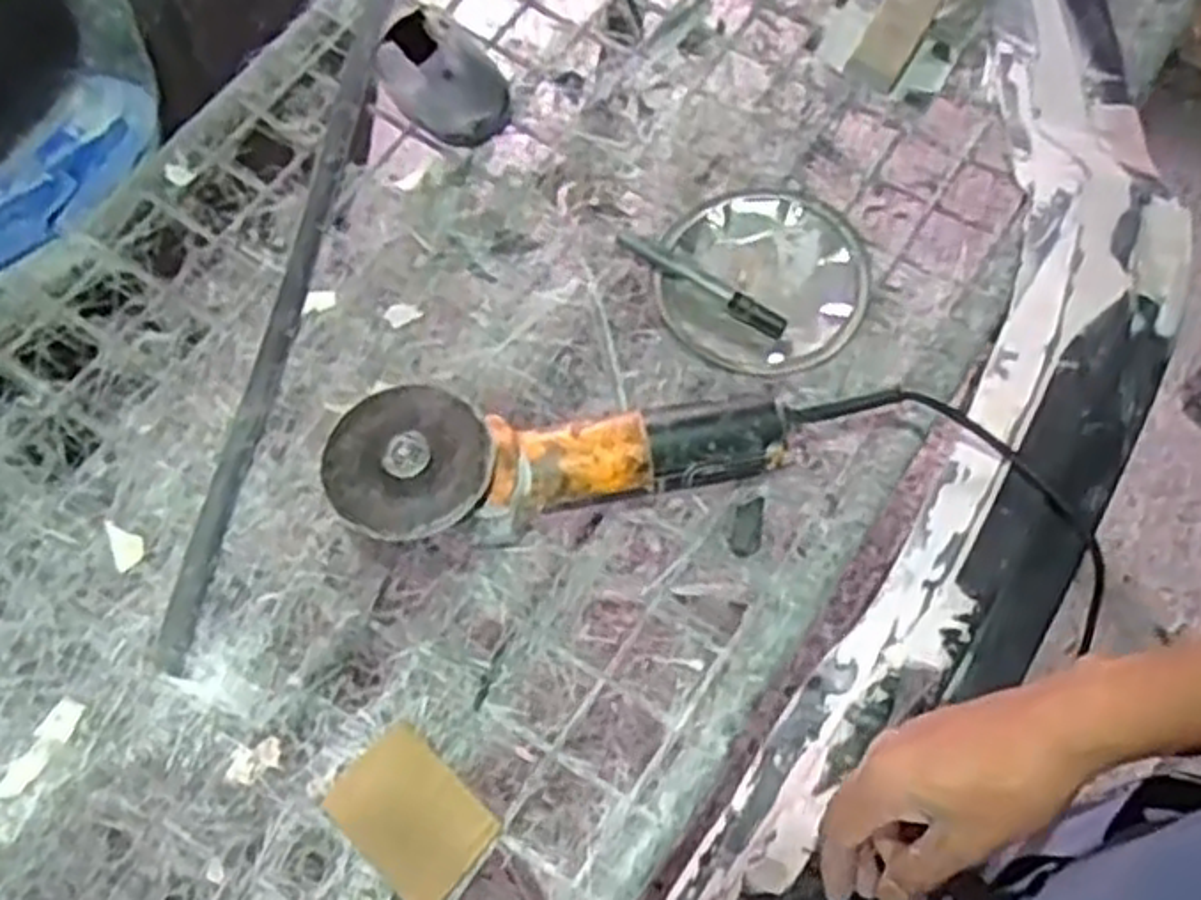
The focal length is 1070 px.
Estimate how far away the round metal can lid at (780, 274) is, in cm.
78.0
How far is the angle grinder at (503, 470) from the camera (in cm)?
68.7
